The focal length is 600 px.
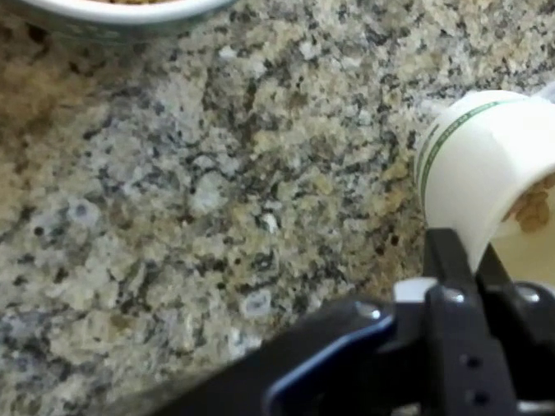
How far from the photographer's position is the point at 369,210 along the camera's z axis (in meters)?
0.291

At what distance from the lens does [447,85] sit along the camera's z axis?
0.296 m

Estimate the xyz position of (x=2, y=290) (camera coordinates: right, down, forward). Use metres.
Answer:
(-0.106, 0.032, 0.249)

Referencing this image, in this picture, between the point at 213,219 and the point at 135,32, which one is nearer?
the point at 135,32

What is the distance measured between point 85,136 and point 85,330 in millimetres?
79

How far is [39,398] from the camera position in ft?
0.844

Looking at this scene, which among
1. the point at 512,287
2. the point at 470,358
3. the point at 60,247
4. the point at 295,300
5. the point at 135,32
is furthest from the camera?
the point at 295,300

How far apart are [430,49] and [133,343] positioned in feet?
0.637

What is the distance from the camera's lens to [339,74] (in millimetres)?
279

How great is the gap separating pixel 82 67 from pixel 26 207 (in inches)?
2.33

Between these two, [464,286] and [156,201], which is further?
[156,201]

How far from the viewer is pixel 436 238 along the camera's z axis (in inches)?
6.13

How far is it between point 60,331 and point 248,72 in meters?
0.133

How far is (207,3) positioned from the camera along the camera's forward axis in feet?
0.560

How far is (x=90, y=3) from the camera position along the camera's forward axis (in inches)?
6.40

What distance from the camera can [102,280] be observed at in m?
0.259

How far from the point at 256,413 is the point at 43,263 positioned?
182 millimetres

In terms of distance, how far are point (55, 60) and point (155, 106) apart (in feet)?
0.133

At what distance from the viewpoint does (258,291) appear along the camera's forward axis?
28.0 centimetres

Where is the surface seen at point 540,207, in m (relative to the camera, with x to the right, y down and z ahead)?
(0.099, 0.000, 0.217)

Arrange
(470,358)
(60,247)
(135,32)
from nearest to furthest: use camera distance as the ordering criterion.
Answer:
(470,358) → (135,32) → (60,247)

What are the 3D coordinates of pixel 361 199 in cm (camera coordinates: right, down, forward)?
(4.1, -0.4, 28.9)

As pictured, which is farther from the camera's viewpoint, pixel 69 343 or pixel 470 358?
pixel 69 343
